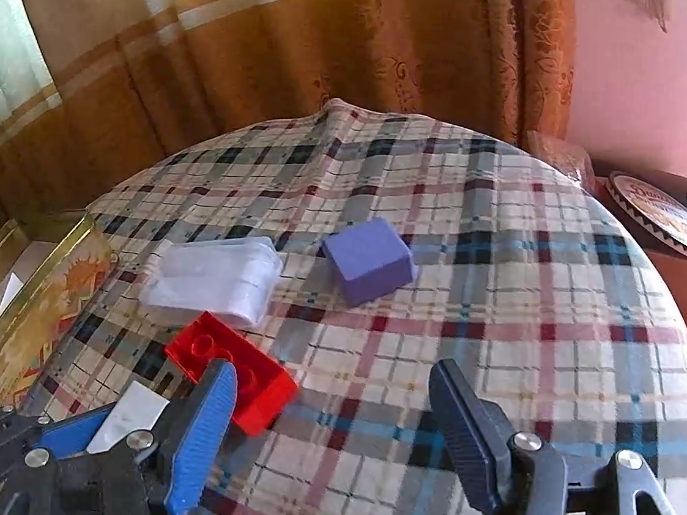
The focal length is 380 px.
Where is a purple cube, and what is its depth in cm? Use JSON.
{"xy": [369, 256], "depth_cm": 19.2}
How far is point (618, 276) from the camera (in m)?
0.150
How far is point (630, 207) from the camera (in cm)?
45.0
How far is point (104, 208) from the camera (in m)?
0.361
